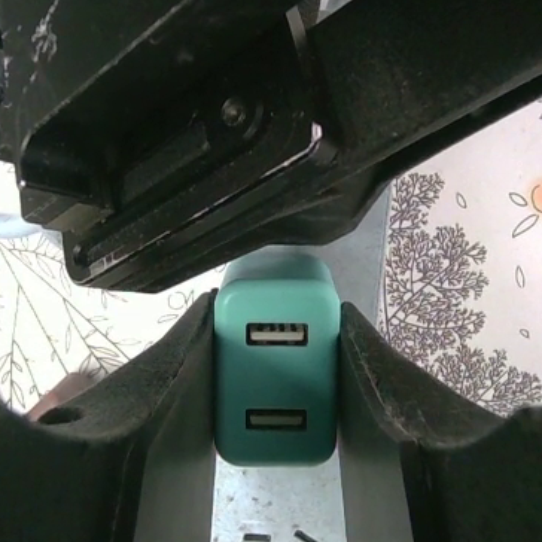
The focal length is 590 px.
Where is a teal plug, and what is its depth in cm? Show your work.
Location: (276, 358)
Endpoints: (276, 259), (276, 465)
Apparent size = 465 − 259 = 206 px
Physical size ≈ 4.3 cm
Distance = focal length × physical size / apparent size = 590 × 4.3 / 206 = 12.3 cm
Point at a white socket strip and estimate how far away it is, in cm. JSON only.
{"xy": [255, 538], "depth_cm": 17.0}
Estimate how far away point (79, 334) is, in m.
0.191
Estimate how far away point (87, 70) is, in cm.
6.8
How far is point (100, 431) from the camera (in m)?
0.066
